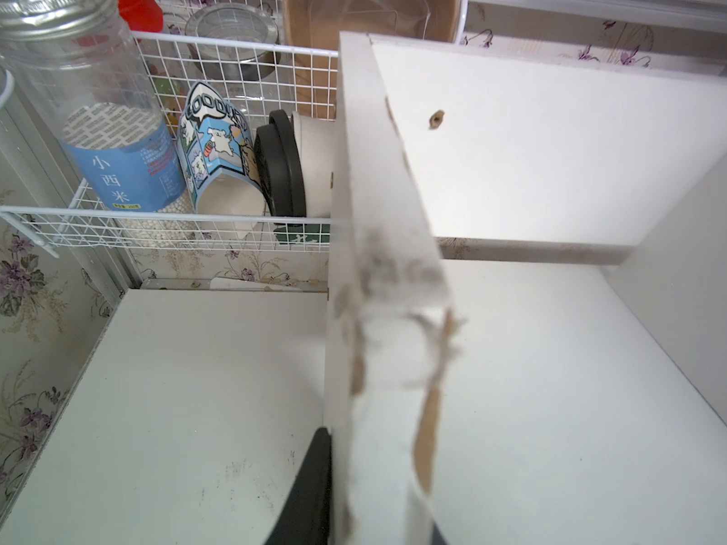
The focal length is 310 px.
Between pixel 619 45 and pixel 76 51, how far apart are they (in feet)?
1.630

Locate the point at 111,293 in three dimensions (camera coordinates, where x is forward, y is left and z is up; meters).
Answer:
(0.460, 0.388, -0.029)

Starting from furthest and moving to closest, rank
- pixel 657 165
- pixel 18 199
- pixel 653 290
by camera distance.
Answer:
pixel 18 199 > pixel 653 290 > pixel 657 165

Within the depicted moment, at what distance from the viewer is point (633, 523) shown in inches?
4.41

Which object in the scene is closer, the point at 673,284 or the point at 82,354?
the point at 673,284

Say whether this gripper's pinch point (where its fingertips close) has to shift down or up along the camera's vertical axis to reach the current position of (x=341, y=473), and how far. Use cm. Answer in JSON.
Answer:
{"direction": "up", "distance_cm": 2.2}

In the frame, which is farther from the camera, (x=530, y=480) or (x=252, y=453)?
(x=252, y=453)

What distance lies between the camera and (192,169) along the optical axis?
0.658ft

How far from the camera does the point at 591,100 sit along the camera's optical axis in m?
0.124

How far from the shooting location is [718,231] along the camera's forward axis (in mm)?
152

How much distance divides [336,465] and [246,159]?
0.662ft

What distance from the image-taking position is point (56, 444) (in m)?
0.319

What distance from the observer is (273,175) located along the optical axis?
20.9 cm

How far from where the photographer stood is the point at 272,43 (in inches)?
8.98

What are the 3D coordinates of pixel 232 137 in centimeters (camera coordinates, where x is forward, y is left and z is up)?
(20.3, 8.9, 8.6)

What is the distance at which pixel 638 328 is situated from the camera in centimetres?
17.8

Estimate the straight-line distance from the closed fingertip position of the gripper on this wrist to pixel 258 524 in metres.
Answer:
0.290

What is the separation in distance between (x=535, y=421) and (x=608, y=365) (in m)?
0.059

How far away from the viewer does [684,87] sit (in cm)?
12.4

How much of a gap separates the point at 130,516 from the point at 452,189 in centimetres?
39.7

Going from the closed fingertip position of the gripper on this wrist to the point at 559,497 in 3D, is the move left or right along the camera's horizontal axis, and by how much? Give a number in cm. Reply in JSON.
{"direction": "right", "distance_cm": 7.4}

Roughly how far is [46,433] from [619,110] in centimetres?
60.4

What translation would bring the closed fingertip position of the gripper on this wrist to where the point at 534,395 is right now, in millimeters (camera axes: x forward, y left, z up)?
(42, -78, -2)

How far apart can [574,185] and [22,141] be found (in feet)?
1.644

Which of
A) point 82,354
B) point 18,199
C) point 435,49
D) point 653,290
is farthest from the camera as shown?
point 82,354

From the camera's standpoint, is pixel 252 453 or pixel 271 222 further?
pixel 252 453

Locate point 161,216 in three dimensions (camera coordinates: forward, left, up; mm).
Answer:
(208, 140, 36)
